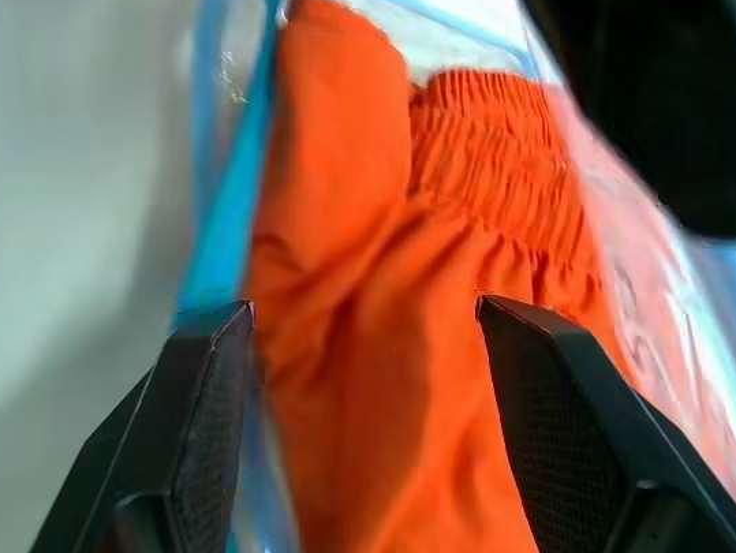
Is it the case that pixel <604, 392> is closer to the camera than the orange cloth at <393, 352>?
Yes

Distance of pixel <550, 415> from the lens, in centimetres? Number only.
7.3

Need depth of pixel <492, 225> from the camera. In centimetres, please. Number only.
14.1

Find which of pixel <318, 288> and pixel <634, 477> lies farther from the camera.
pixel <318, 288>

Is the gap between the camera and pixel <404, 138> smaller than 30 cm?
Yes

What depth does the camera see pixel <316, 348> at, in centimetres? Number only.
10.6

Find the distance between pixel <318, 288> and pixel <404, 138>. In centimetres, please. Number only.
4.2

